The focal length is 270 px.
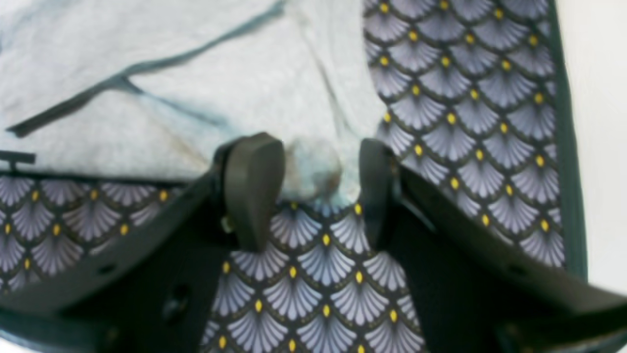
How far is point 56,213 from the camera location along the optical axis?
14.7cm

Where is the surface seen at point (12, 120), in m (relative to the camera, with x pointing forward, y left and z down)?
(0.152, 0.175, -0.032)

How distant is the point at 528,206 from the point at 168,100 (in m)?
0.225

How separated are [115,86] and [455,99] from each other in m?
0.207

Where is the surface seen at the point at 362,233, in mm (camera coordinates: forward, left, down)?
(154, -27, 32)

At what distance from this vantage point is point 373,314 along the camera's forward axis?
0.480ft

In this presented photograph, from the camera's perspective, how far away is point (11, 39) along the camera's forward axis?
160 millimetres

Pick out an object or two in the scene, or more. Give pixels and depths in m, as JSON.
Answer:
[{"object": "T-shirt", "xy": [170, 98], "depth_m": 0.159}, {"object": "table cloth", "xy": [465, 122], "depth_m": 0.167}]

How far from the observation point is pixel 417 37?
6.84 inches

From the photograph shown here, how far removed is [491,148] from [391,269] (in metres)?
0.097

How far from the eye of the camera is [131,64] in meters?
0.161

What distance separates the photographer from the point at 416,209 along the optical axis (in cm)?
7.6

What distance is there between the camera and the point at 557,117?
0.558 feet

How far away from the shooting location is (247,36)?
168 millimetres

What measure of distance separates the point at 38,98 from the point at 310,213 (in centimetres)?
17.3
